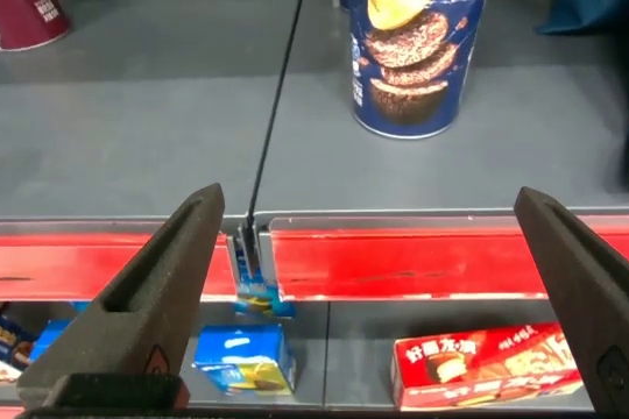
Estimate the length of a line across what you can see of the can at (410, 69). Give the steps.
Real size: about 6.5 cm
Edge pixels: (352, 69), (467, 69)
Size in pixels = 467 - 352 = 115 px
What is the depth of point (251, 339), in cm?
44.0
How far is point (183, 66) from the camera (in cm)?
29.5
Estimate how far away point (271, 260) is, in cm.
20.5
